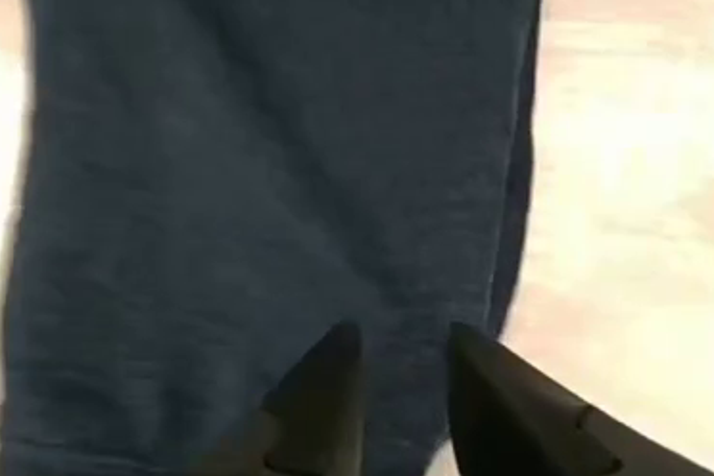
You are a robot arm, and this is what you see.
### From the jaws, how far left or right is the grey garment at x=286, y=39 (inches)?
1 in left

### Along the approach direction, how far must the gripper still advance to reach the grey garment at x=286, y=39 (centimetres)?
11 cm

